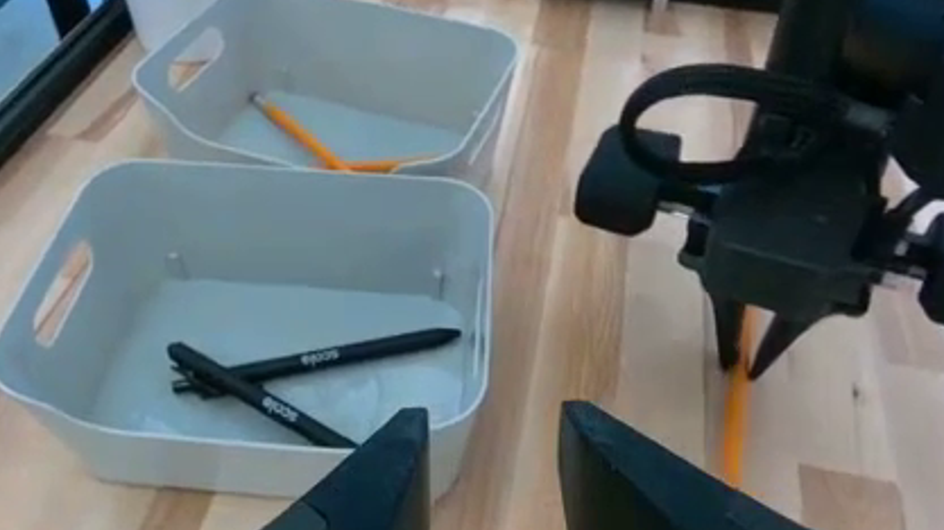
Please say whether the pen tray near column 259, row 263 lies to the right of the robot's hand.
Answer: No.
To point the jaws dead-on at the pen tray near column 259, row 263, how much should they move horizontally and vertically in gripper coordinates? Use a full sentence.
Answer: To center the pen tray near column 259, row 263 on the tool axis, the gripper moves 10.1 centimetres to the left and 5.8 centimetres down.
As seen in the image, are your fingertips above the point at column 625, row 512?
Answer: Yes.
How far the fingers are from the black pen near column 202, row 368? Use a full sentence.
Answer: Distance from the claw tips to the black pen near column 202, row 368 is estimated at 26.9 centimetres.
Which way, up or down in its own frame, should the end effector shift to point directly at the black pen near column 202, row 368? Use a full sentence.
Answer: To aim directly at the black pen near column 202, row 368, the end effector must shift, in its own frame, down.
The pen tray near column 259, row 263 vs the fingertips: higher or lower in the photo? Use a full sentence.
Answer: The pen tray near column 259, row 263 is higher in the photo.
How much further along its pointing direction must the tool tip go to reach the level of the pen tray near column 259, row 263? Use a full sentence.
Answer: Along where the gripper points, the separation between its tips and the pen tray near column 259, row 263 is 28.6 centimetres.
